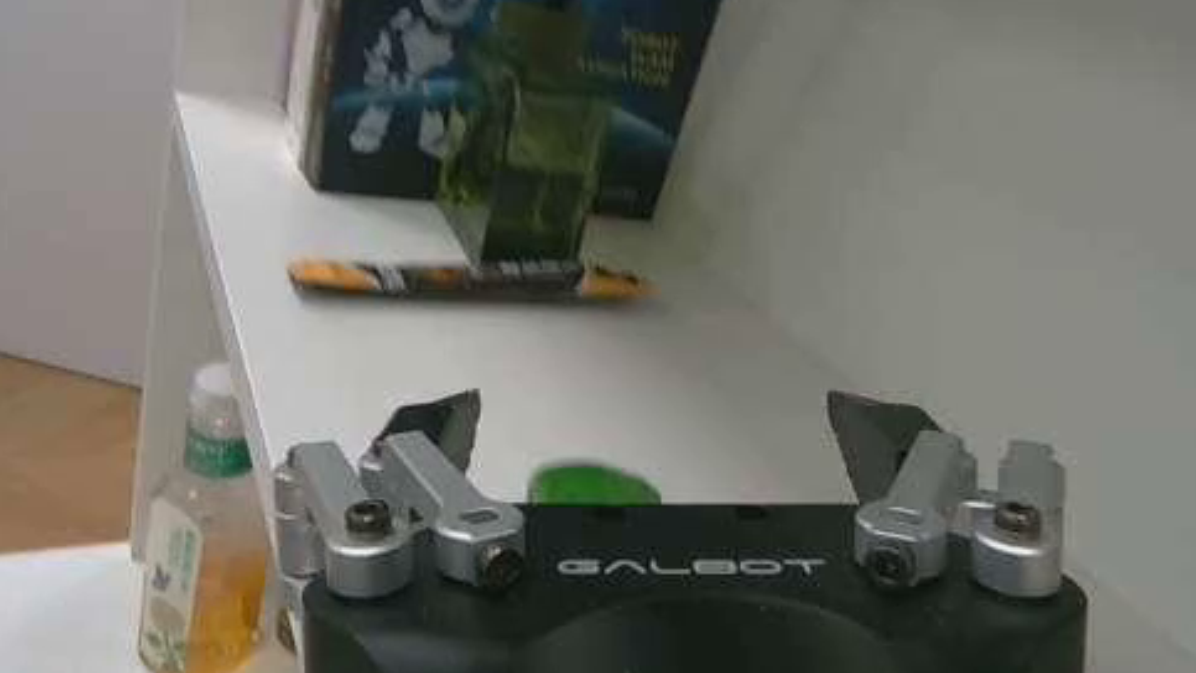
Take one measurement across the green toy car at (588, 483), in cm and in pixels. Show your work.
Physical span ~ 3.5 cm
Edges: (528, 483), (650, 483)
Span in pixels = 650 - 528 = 122 px
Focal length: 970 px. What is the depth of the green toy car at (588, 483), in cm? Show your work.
Depth = focal length * physical span / span in pixels = 970 * 3.5 / 122 = 27.8 cm
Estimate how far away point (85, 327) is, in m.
2.105
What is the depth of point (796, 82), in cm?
45.2
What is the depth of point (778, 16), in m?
0.466
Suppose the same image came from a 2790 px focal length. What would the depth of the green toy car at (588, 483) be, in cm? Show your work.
Depth = focal length * physical span / span in pixels = 2790 * 3.5 / 122 = 80.0 cm
